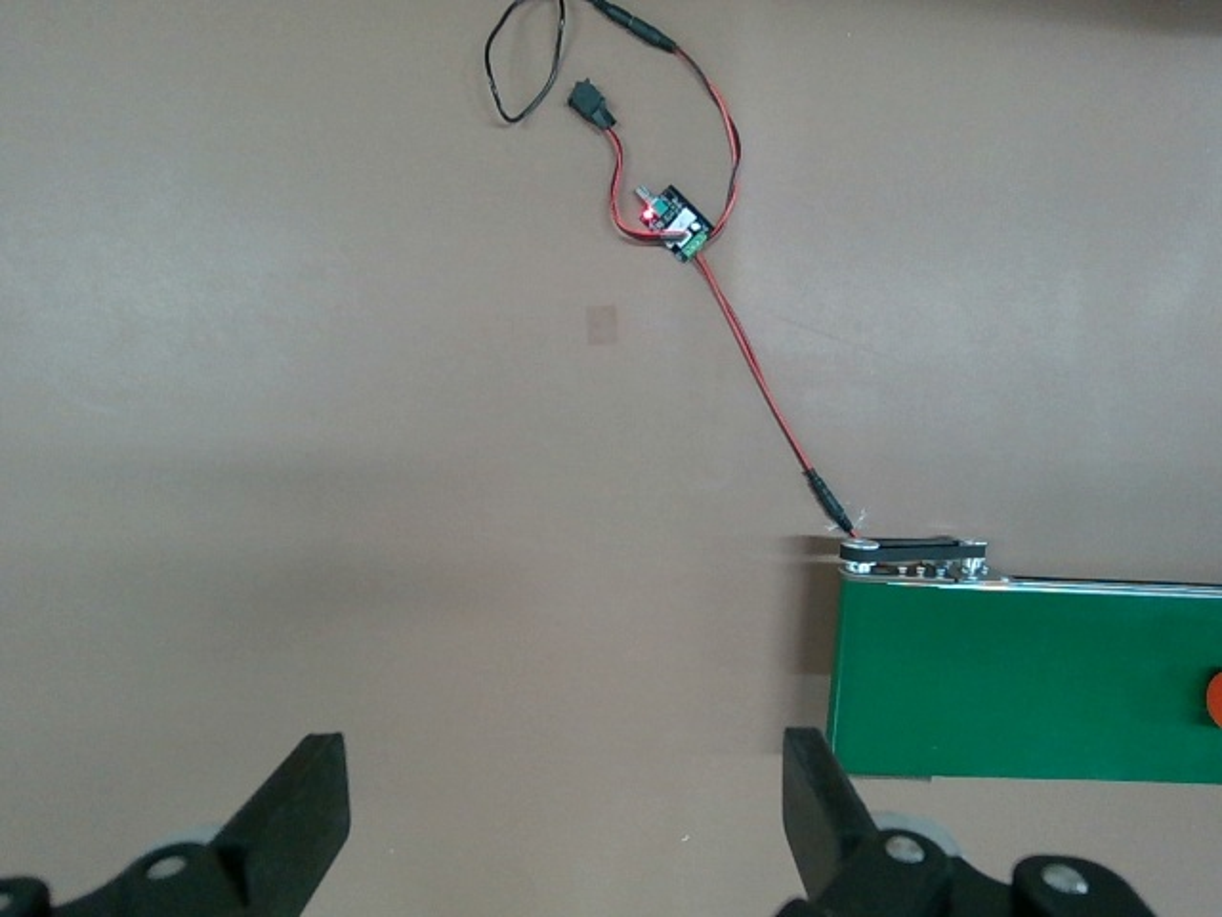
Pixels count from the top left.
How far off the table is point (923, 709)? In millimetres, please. It's 69 millimeters up.
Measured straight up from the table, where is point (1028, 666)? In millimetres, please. It's 70 millimeters up.
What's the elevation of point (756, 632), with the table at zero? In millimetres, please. It's 0 millimeters up.
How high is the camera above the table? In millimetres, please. It's 584 millimeters up.
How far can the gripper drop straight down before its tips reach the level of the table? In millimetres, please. I'd estimate 429 millimeters.
